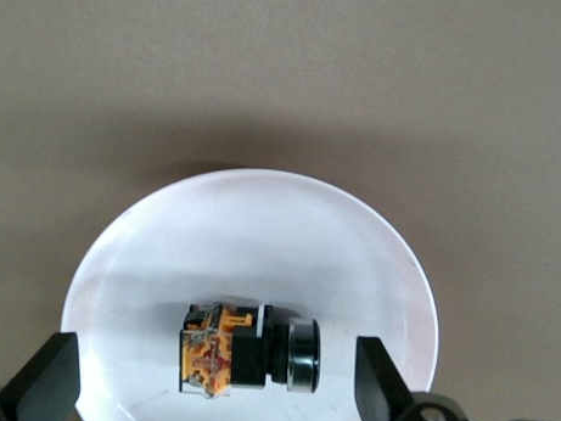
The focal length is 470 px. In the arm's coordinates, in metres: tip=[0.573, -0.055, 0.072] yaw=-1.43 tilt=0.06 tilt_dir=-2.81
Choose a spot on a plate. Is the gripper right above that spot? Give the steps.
Plate: at (250, 229)
Spot straight below the gripper: (227, 267)
Offset right in the image ≈ 0.011 m
Offset up in the image ≈ 0.021 m
Image right, in the arm's axes = (cos(yaw), sin(yaw)) = (cos(-1.43), sin(-1.43)) = (0.140, -0.990)
Image up, in the arm's axes = (-sin(yaw), cos(yaw)) = (0.990, 0.140)
Move = offset right · image right + offset up · image up = 0.011 · (0.140, -0.990) + 0.021 · (0.990, 0.140) = (0.022, -0.008) m
New position = tip + move = (0.573, -0.055) + (0.022, -0.008) = (0.595, -0.063) m
Length of the move = √(0.022² + (-0.008)²) = 0.023 m
Lined up (within 0.02 m)? 0.023 ≥ 0.02, so no
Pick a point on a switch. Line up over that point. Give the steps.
Switch: at (243, 349)
Spot straight below the gripper: (227, 267)
Offset right in the image ≈ 0.007 m
Offset up in the image ≈ -0.029 m
Image right, in the arm's axes = (cos(yaw), sin(yaw)) = (cos(-1.43), sin(-1.43)) = (0.140, -0.990)
Image up, in the arm's axes = (-sin(yaw), cos(yaw)) = (0.990, 0.140)
Move = offset right · image right + offset up · image up = 0.007 · (0.140, -0.990) + (-0.029) · (0.990, 0.140) = (-0.028, -0.011) m
New position = tip + move = (0.573, -0.055) + (-0.028, -0.011) = (0.545, -0.066) m
Length of the move = √((-0.028)² + (-0.011)²) = 0.030 m
Lined up already (within 0.02 m)? 0.030 ≥ 0.02, so no
